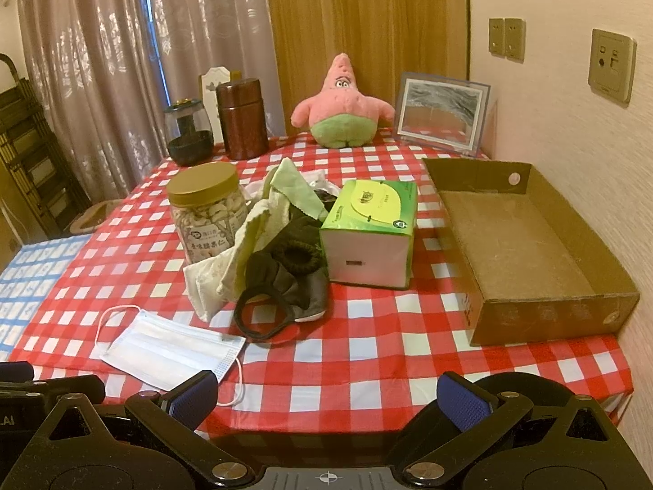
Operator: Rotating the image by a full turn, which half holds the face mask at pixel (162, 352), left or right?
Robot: Left
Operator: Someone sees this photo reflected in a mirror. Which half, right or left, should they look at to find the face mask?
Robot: Right
